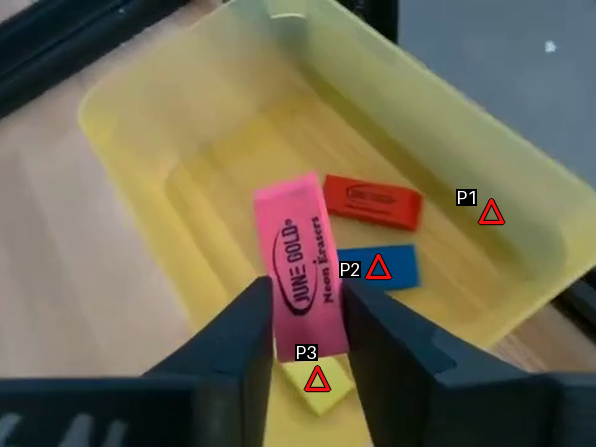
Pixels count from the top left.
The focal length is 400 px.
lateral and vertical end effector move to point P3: right: 0.3 inches; down: 2.8 inches
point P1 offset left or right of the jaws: right: 3.2 inches
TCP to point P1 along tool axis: 2.6 inches
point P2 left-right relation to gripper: right
